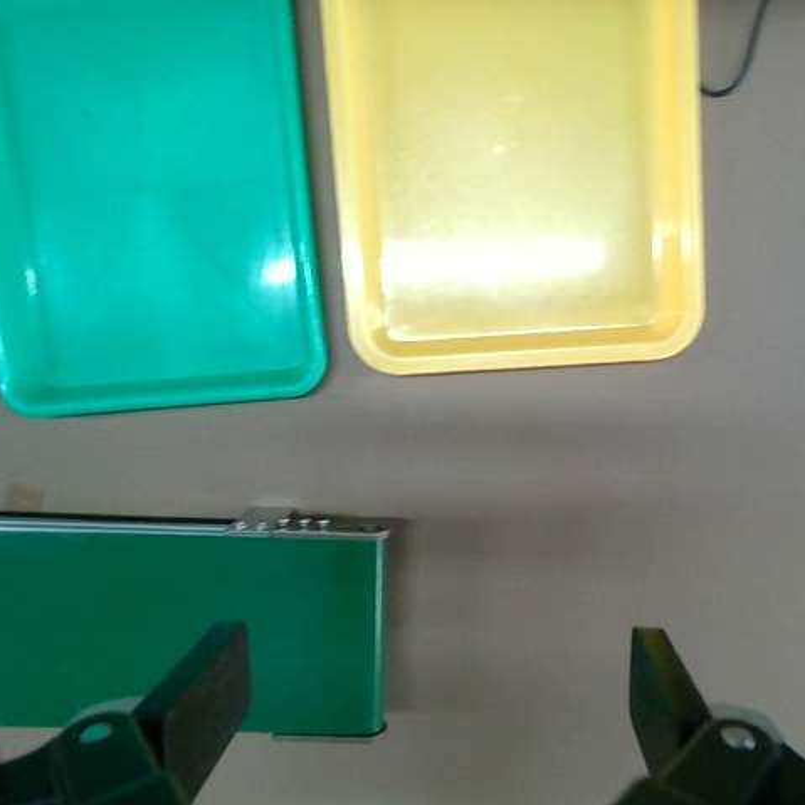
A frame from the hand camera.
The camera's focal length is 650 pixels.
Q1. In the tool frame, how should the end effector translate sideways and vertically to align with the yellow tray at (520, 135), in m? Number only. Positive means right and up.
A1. 0.038, 0.226

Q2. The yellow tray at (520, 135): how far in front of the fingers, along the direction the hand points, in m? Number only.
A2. 0.358

